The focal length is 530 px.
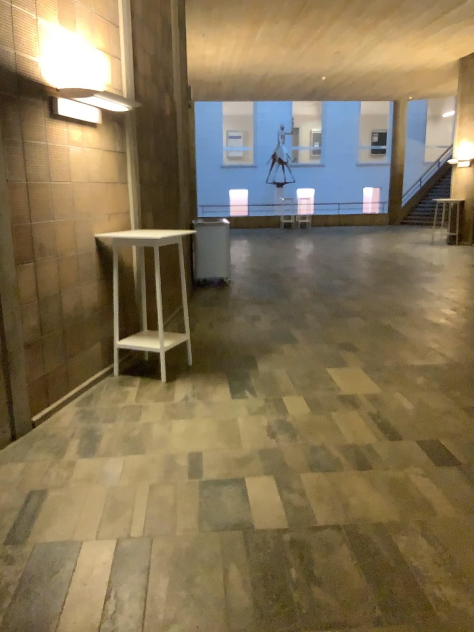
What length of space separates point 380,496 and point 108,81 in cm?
364

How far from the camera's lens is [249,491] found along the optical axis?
8.87 ft

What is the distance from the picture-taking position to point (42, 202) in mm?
3414

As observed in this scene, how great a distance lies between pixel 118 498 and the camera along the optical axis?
2646 mm

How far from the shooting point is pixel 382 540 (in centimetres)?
232

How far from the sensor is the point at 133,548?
89.9 inches

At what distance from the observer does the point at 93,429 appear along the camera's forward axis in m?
3.41

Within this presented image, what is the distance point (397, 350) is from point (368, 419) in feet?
5.08

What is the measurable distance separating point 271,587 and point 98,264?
289 centimetres

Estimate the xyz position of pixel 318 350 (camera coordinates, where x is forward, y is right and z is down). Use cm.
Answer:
(493, 77, 39)

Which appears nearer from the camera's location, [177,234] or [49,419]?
[49,419]

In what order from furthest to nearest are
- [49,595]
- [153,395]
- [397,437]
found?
[153,395] → [397,437] → [49,595]

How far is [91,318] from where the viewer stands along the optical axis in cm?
416

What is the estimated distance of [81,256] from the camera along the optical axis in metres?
3.97

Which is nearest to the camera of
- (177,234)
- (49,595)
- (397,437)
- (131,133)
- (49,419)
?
(49,595)

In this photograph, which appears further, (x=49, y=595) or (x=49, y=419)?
(x=49, y=419)

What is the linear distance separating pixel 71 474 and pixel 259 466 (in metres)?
1.02

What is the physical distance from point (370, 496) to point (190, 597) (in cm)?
107

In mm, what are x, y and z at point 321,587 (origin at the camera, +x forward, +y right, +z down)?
(2055, 328, 1076)

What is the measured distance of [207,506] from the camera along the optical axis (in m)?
2.58

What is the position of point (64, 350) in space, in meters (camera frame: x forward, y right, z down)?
(3.79, -1.22, 0.30)

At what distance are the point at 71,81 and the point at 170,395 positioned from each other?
2.34 meters

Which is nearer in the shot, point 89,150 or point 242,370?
point 89,150
